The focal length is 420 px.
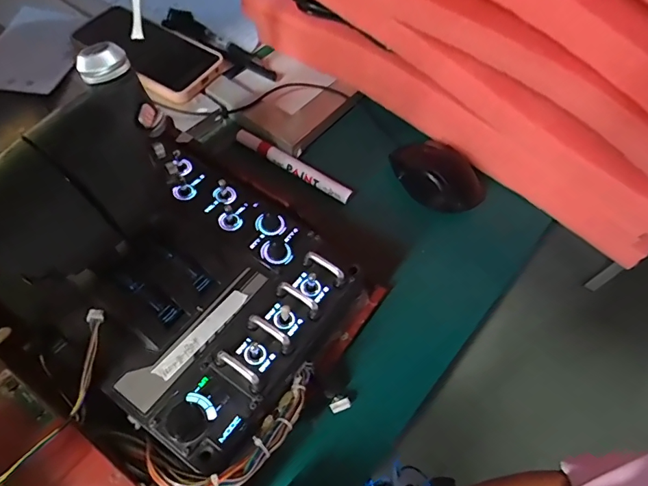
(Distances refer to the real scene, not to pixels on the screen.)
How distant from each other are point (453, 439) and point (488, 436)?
0.137m

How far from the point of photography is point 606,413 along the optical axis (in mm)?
1288

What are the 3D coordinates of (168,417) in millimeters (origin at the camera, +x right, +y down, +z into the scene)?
(-95, 106, 241)

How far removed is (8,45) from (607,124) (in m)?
0.604

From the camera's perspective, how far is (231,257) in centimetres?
31.4

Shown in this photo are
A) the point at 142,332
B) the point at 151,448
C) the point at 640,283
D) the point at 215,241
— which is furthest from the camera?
the point at 640,283

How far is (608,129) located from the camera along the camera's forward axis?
1.145 feet

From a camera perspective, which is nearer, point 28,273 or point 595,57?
point 28,273

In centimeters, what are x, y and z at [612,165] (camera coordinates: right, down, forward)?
(23.6, -6.2, 36.8)

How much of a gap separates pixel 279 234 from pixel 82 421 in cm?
18.9

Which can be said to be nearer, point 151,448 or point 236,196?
point 151,448

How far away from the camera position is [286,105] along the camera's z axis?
1.635 ft

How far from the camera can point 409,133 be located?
0.491 m

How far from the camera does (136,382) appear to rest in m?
0.256

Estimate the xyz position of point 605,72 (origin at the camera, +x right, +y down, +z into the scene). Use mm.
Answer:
(201, -120, 326)

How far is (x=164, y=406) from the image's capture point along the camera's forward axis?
9.68 inches

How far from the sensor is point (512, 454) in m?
1.497

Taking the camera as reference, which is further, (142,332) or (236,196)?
(236,196)

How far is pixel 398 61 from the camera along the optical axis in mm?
438

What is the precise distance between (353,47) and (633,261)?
358mm

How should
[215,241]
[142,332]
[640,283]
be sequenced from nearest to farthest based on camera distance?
[142,332]
[215,241]
[640,283]

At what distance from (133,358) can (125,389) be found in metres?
0.020

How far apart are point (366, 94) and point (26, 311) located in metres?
0.399
